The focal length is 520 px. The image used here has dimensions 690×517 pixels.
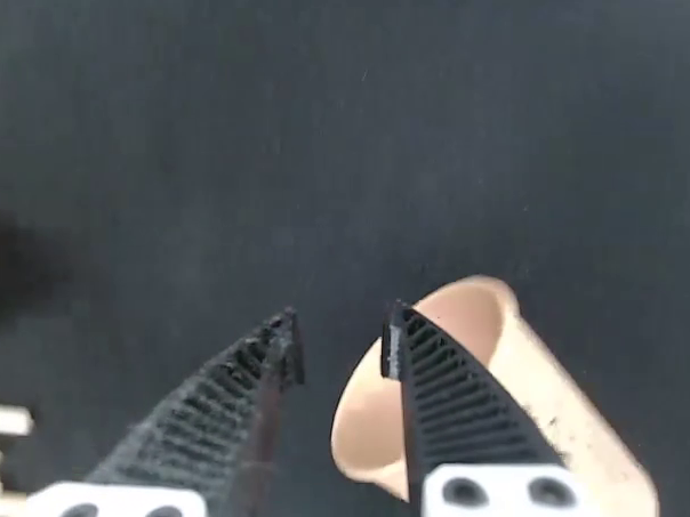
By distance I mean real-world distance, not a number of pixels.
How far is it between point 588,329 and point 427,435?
150 millimetres

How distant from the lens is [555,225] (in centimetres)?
21.8

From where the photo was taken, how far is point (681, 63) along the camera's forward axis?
23.1 cm

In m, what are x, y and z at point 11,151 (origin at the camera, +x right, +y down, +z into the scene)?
(-0.120, -0.039, 0.186)

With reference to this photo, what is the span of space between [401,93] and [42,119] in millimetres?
136

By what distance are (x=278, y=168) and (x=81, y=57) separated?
83mm

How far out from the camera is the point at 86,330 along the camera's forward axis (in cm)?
18.6

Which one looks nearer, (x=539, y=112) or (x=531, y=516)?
(x=531, y=516)

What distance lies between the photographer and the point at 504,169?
0.22 meters

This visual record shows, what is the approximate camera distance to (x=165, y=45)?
198mm

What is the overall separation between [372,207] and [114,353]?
0.363 feet

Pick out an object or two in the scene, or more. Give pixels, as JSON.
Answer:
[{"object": "cup", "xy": [500, 345]}]

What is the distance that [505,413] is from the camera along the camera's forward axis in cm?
9.5

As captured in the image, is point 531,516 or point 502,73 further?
point 502,73

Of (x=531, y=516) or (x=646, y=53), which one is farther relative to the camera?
(x=646, y=53)

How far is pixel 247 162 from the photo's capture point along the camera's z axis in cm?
20.0

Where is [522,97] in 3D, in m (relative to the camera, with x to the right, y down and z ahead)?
(0.075, -0.068, 0.219)

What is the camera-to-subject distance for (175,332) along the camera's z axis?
7.54 inches
